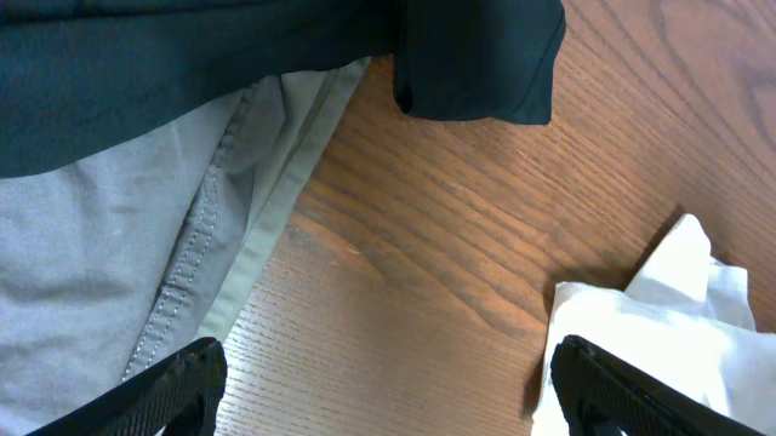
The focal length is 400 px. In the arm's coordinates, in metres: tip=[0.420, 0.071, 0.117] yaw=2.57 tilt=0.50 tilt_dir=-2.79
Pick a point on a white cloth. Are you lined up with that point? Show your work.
White cloth: at (674, 325)
Where the gripper would land: (316, 264)
Gap right in the picture ~ 0.238 m
Gap up in the picture ~ -0.048 m
Picture right, in the arm's axes = (cos(yaw), sin(yaw)) = (cos(2.57), sin(2.57)) = (-0.841, 0.541)
Picture up, in the arm's axes = (-sin(yaw), cos(yaw)) = (-0.541, -0.841)
Move = gap right * picture right + gap up * picture up = 0.238 * (-0.841, 0.541) + (-0.048) * (-0.541, -0.841) = (-0.174, 0.169) m
Target = tip + move = (0.420, 0.071) + (-0.174, 0.169) = (0.246, 0.240) m
Distance to move = sqrt((-0.174)**2 + 0.169**2) = 0.243 m
Lined up (within 0.02 m)? 0.243 >= 0.02, so no
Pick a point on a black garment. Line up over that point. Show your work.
Black garment: at (114, 64)
Where the gripper would land: (316, 264)
Gap right in the picture ~ -0.078 m
Gap up in the picture ~ 0.085 m
Picture right, in the arm's axes = (cos(yaw), sin(yaw)) = (cos(2.57), sin(2.57)) = (-0.841, 0.541)
Picture up, in the arm's axes = (-sin(yaw), cos(yaw)) = (-0.541, -0.841)
Move = gap right * picture right + gap up * picture up = -0.078 * (-0.841, 0.541) + 0.085 * (-0.541, -0.841) = (0.020, -0.114) m
Target = tip + move = (0.420, 0.071) + (0.020, -0.114) = (0.440, -0.043) m
Distance to move = sqrt(0.020**2 + (-0.114)**2) = 0.116 m
Lined up before the move (within 0.02 m)? 0.116 >= 0.02, so no
